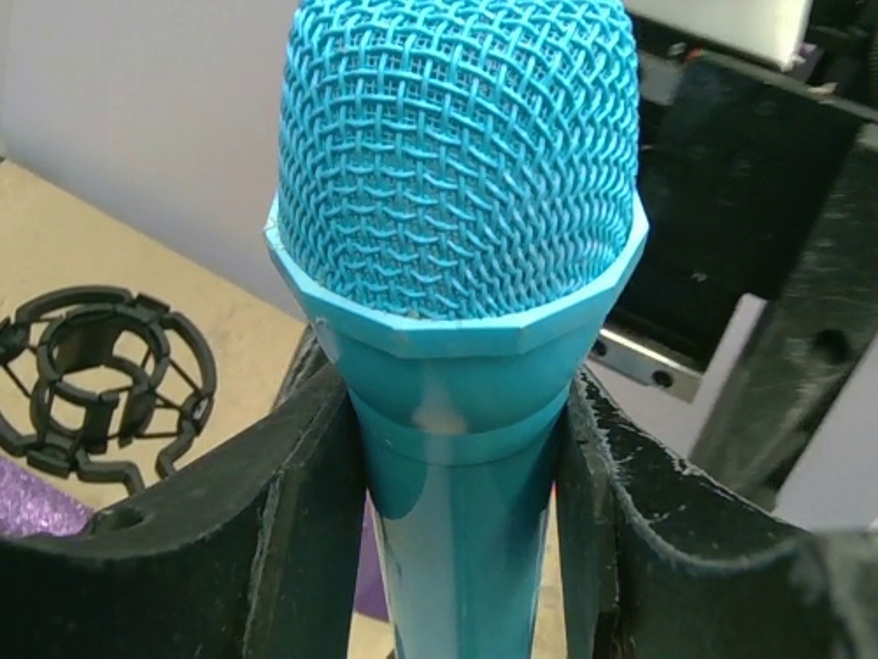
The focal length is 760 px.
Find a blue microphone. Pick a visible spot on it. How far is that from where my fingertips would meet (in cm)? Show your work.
Where the fingertips would meet: pixel (461, 368), depth ≈ 14.8 cm
Blue microphone: pixel (456, 228), depth ≈ 7.9 cm
Forward = object depth - fingertip depth = 7.9 - 14.8 = -6.9 cm
Right of the fingertips ≈ 0.3 cm
Down from the fingertips ≈ -2.6 cm
Straight-line distance = √(forward² + right² + down²) = √((-6.9)² + 0.3² + (-2.6)²) = 7.4 cm
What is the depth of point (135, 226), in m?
0.815
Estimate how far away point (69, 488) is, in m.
0.563
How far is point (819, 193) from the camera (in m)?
0.159
